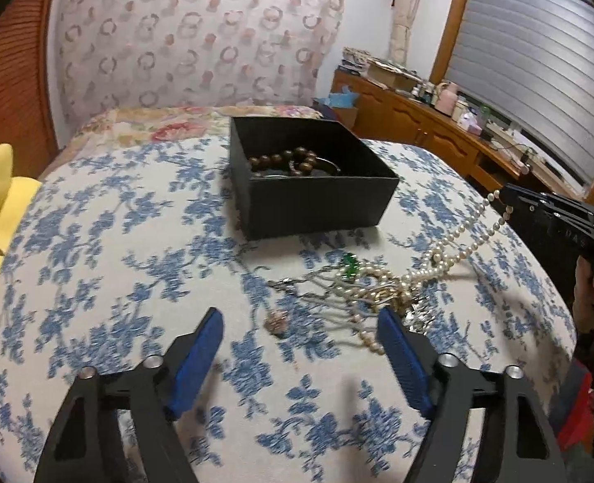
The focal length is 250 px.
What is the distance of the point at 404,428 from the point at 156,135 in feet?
3.915

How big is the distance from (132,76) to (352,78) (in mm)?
1766

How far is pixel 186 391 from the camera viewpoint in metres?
0.066

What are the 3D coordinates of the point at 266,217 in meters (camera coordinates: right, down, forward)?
(-0.022, -0.018, 0.184)

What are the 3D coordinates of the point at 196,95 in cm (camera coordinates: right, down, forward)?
(-80.2, -116.1, 166.4)

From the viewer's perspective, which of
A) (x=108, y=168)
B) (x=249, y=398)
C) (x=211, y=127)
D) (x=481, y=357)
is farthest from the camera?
(x=211, y=127)

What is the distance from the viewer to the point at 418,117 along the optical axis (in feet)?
4.335

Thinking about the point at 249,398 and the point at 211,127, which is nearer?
the point at 249,398

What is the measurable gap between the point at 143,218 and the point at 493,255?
1.285 feet

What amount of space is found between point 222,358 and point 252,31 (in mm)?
2157

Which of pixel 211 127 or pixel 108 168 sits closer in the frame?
pixel 108 168

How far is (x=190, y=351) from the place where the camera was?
7.7 cm

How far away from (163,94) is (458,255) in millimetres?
2120

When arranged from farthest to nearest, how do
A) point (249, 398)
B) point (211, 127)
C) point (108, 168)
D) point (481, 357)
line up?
point (211, 127), point (108, 168), point (481, 357), point (249, 398)

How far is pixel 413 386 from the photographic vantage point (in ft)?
0.231

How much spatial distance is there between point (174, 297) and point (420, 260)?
0.210 metres

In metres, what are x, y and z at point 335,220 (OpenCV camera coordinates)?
(0.032, -0.017, 0.213)

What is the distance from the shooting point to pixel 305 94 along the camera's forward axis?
198.2 cm

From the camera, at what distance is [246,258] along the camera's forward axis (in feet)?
0.609

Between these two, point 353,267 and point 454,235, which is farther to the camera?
point 454,235

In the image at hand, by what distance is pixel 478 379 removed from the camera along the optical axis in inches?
2.35

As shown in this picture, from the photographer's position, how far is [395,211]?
0.268 m

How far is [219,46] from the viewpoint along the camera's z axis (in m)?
1.439
